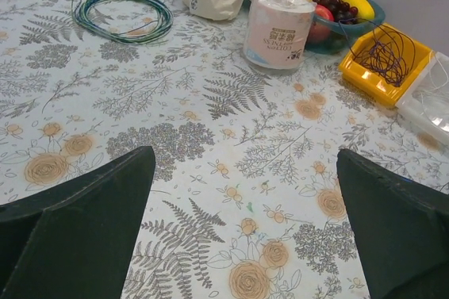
### From this vantage point, how far off is the paper roll at (x=281, y=17)? (in cm)
48.8

### Which side of the fingers is the paper roll at (x=281, y=17) on, and how far over? (in cm) Use signs: + is right.
+5.2

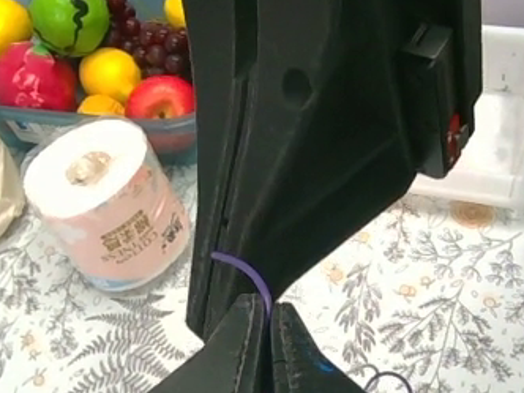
### From this vantage point, how far off is the paper roll at (x=98, y=188)? (in cm)
48.1

### Which side of the fingers is the paper roll at (x=98, y=188) on, and how far over? (in cm) Count right as positive.
-13.6

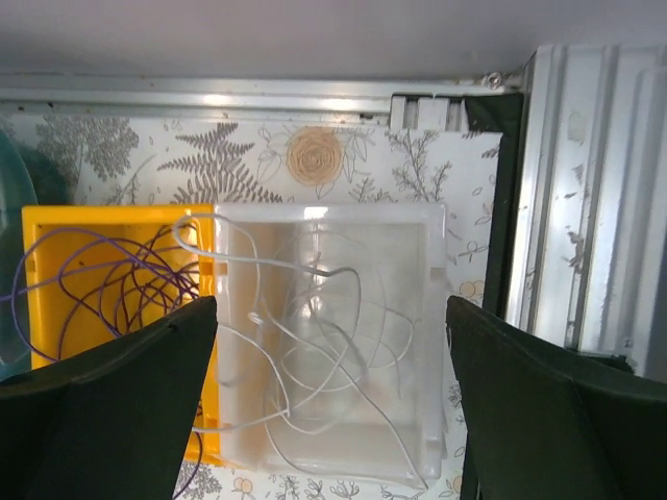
### From this vantage point, how far off is the yellow bin at (x=52, y=218)? (in cm)
23.3

### Which side of the fingers is the yellow bin at (x=52, y=218) on, and how far over? (in cm) Use signs: + is right.
-16.1

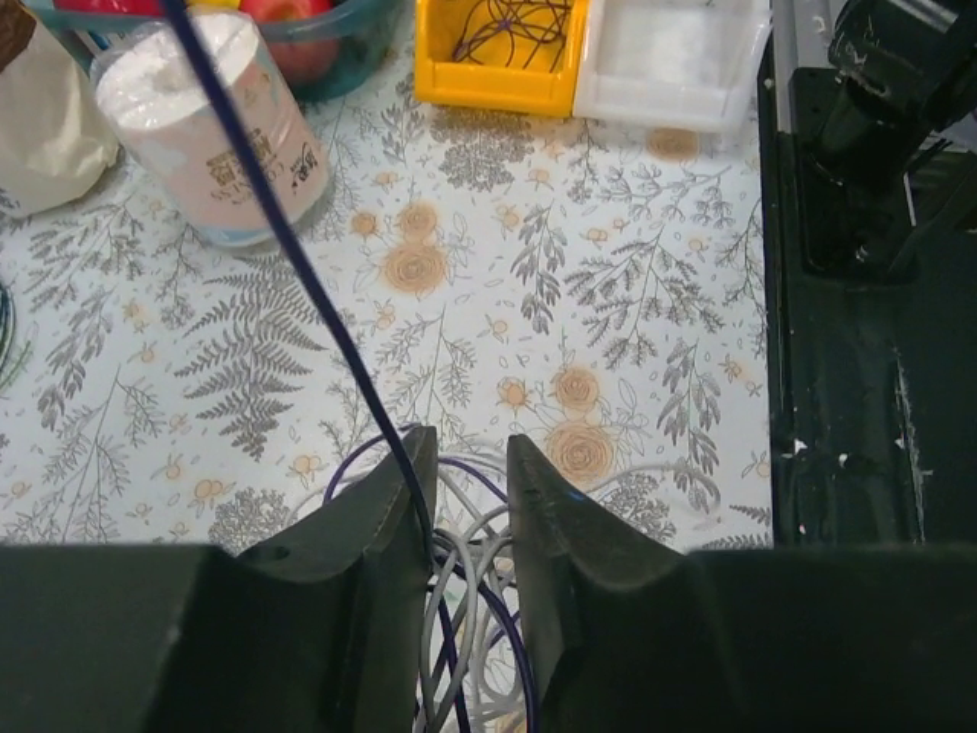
### From this vantage point, how far off is the yellow bin at (x=490, y=84)? (in cm)
44.1

### Which side of the fingers is the yellow bin at (x=490, y=84) on, and how far over? (in cm) Count right as positive.
+1.0

